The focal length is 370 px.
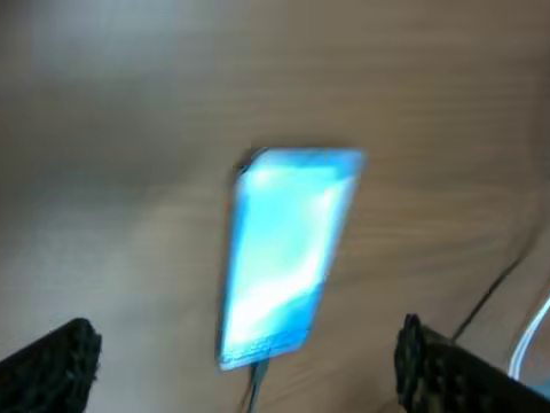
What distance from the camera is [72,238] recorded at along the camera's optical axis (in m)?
0.18

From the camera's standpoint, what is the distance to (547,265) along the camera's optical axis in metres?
0.52

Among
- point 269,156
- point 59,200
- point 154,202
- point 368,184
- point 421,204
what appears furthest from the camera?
point 421,204

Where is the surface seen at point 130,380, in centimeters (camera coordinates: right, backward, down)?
(-9.6, -24.0, 11.5)

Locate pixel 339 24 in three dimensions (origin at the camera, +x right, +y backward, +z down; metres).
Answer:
(0.036, -0.209, -0.101)

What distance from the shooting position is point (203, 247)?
0.23 m

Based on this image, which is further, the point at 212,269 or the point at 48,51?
the point at 212,269

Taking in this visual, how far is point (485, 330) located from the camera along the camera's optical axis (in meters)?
0.51

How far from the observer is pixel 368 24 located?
21.7 centimetres

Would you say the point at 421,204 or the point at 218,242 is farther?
the point at 421,204

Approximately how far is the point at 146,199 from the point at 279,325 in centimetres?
14.6

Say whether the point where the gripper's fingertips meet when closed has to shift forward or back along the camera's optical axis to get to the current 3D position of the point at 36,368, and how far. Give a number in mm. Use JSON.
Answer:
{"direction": "back", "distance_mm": 27}

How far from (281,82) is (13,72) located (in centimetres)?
12.6

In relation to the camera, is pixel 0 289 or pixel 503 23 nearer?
pixel 0 289

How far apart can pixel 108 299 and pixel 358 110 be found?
19.0cm

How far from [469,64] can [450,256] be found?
187mm

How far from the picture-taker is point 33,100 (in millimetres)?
150

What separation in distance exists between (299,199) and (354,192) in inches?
2.09

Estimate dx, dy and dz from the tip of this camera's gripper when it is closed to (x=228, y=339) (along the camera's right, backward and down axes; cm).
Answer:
(-2.6, -16.6, 6.0)

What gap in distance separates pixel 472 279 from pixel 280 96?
1.105 feet

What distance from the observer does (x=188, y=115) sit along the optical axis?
0.19 metres

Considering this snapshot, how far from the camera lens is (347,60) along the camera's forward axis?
221mm

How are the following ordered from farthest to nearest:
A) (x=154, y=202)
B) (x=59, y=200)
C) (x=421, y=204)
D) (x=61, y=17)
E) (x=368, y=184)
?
(x=421, y=204) → (x=368, y=184) → (x=154, y=202) → (x=59, y=200) → (x=61, y=17)

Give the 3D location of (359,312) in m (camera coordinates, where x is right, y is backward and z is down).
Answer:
(0.075, -0.340, 0.095)

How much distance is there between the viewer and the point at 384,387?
0.43 meters

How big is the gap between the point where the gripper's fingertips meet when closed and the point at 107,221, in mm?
126

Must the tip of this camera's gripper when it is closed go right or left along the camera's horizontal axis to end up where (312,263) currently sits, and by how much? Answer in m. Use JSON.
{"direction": "right", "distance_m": 0.033}
